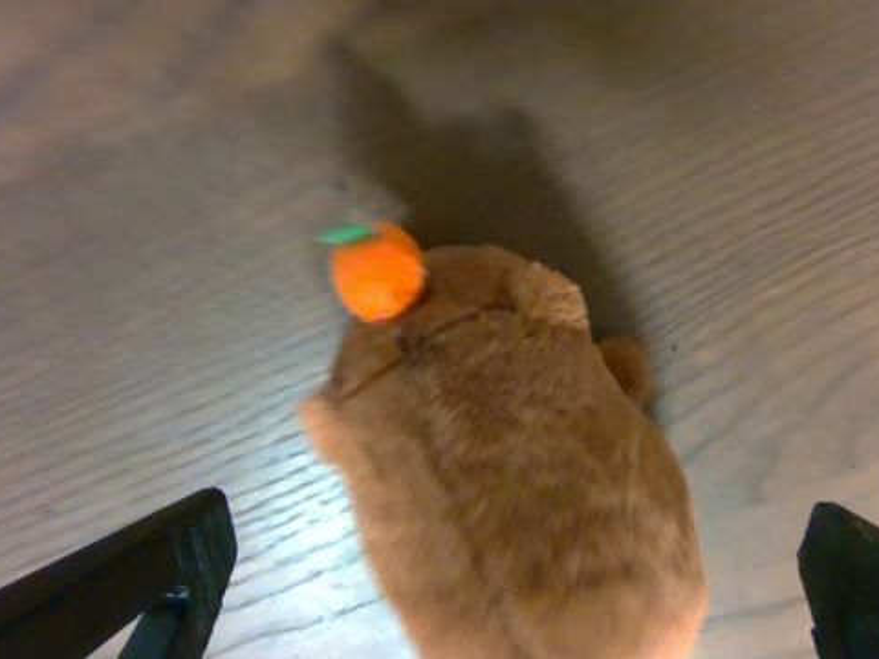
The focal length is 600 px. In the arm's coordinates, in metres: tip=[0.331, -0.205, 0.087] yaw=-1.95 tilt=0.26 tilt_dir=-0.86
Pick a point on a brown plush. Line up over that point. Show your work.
Brown plush: at (484, 431)
Spot straight below the gripper: (497, 476)
Error right in the picture: about -0.003 m
Error up in the picture: about 0.007 m
Picture right, in the arm's axes = (cos(yaw), sin(yaw)) = (cos(-1.95), sin(-1.95)) = (-0.370, -0.929)
Picture up, in the arm's axes = (-sin(yaw), cos(yaw)) = (0.929, -0.370)
Move = error right * picture right + error up * picture up = -0.003 * (-0.370, -0.929) + 0.007 * (0.929, -0.370) = (0.008, 0.000) m
New position = tip + move = (0.331, -0.205) + (0.008, 0.000) = (0.339, -0.205) m
Length of the move = sqrt(0.008^2 + 0.000^2) = 0.008 m
Lined up before moving (within 0.02 m)? 0.008 < 0.02, so yes
